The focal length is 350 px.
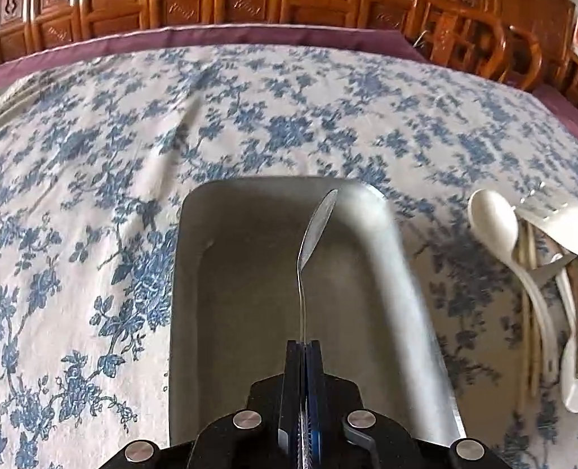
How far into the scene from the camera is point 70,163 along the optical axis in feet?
0.960

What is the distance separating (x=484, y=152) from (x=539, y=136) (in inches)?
7.89

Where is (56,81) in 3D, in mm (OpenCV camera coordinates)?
(-371, -253, 423)

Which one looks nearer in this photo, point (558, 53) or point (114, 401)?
point (114, 401)

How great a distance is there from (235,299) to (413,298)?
0.108 m

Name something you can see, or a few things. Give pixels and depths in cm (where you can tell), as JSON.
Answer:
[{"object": "grey tray", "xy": [190, 288]}, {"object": "blue floral cloth", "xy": [50, 231], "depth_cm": 23.8}, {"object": "fork", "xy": [564, 219]}, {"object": "metal spoon", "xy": [315, 229]}]

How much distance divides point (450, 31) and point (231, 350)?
101.8 cm

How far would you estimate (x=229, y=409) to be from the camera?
6.59 inches

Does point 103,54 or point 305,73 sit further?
point 103,54

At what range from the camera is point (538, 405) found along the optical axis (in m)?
0.173

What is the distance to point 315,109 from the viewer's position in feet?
1.255

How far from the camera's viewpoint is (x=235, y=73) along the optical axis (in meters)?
0.438

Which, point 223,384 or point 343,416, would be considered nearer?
point 343,416

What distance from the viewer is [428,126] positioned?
0.393 metres

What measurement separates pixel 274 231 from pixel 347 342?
9.0 centimetres

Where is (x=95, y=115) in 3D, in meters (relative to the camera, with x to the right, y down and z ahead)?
(-0.233, -0.148, 0.354)

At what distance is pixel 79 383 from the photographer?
0.166 m

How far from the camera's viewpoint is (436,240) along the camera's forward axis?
0.265 meters
